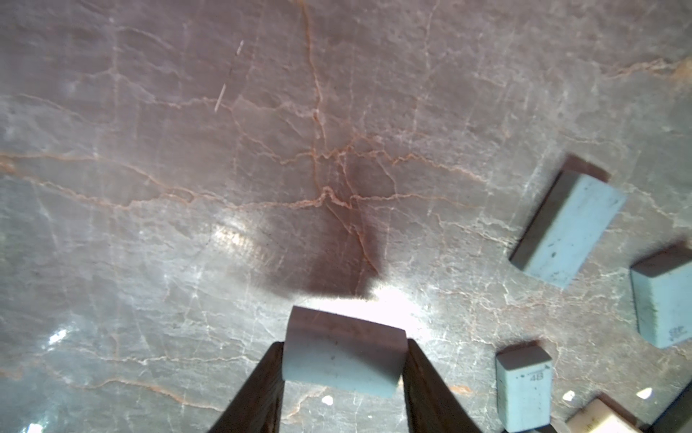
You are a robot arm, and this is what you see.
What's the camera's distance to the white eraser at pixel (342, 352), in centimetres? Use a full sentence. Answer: The camera is separated from the white eraser at pixel (342, 352) by 8.6 centimetres.
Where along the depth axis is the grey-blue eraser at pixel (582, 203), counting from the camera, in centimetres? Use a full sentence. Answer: The camera is separated from the grey-blue eraser at pixel (582, 203) by 9.9 centimetres.
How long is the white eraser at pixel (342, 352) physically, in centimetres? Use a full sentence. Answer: In the real world, the longest dimension of the white eraser at pixel (342, 352) is about 4.3 centimetres.
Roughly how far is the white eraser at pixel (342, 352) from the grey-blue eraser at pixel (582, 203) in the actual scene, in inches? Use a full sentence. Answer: The segment joining the white eraser at pixel (342, 352) and the grey-blue eraser at pixel (582, 203) has a length of 4.4 inches.
